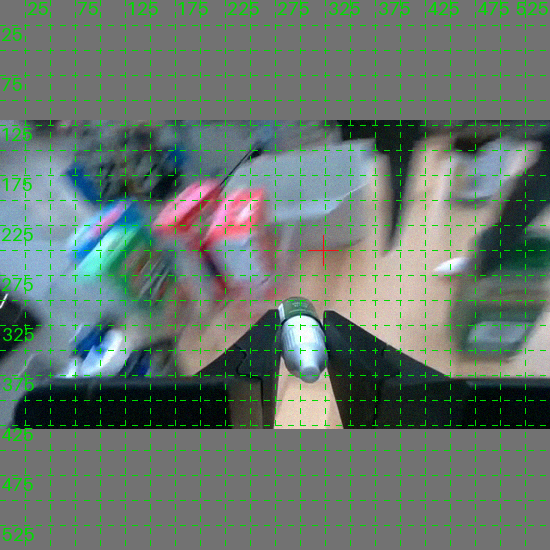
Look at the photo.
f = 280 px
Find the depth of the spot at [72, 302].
~200.1 cm
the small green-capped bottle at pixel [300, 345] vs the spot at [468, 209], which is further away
the spot at [468, 209]
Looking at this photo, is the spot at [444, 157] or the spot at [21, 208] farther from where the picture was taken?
the spot at [21, 208]
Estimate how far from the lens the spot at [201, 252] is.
~30.3 cm
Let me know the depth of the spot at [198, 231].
~29.5 cm
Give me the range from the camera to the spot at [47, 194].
~395.7 cm
